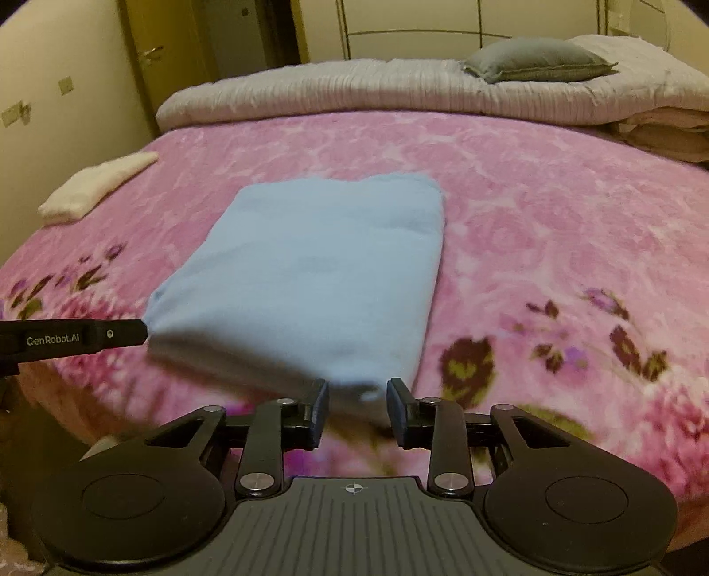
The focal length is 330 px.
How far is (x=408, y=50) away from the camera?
5.616 feet

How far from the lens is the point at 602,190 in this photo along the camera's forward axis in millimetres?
387

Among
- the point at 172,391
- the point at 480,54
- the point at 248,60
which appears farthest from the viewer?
the point at 248,60

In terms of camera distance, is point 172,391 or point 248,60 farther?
point 248,60

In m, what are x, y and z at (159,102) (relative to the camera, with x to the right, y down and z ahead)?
(-1.249, -1.367, 1.579)

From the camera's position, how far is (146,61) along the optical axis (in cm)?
134.1

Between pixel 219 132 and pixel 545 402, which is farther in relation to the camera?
pixel 219 132

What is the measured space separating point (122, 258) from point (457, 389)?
0.426 meters

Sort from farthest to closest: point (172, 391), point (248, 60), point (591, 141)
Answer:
point (248, 60), point (591, 141), point (172, 391)

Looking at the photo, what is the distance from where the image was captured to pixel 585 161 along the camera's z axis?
47.4cm

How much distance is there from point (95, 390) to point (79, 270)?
258mm

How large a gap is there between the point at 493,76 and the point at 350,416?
0.905m

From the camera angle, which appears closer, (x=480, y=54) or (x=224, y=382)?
(x=224, y=382)

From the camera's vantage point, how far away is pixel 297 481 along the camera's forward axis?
5.9cm

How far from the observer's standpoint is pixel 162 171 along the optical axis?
68.7 cm

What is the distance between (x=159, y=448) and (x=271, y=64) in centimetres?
358.4

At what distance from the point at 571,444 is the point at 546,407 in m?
0.128

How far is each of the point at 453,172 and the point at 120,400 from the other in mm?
505

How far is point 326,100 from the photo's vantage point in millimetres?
787

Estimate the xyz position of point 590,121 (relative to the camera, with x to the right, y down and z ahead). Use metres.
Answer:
(0.653, -0.507, 0.594)

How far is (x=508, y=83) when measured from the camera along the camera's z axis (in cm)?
63.2

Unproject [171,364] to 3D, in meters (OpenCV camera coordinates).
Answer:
(-0.140, 0.044, 0.231)

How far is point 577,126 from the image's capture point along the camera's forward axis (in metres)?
0.639
